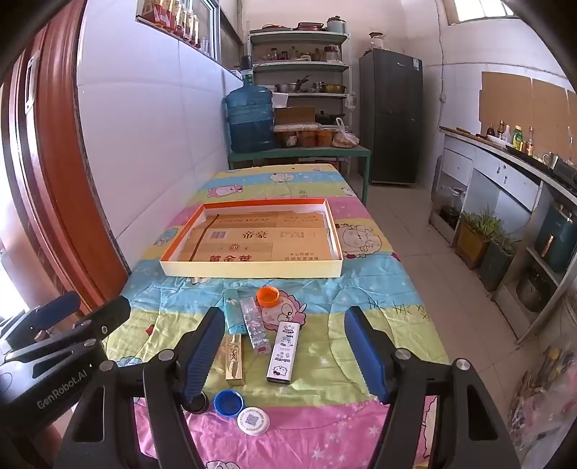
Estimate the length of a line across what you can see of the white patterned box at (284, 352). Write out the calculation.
Physical size ≈ 2.5 cm
Edge pixels: (272, 350), (295, 354)
Size in pixels = √((295 − 272)² + (354 − 350)²) = 23 px
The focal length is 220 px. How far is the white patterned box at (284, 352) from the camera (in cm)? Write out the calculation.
Distance from the camera = focal length × physical size / size in pixels = 220 × 2.5 / 23 = 23.9 cm
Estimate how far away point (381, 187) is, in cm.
209.4
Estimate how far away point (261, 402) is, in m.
0.19
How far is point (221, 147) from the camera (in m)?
1.00
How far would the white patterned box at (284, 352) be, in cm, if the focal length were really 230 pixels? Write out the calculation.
Distance from the camera = focal length × physical size / size in pixels = 230 × 2.5 / 23 = 25.0 cm
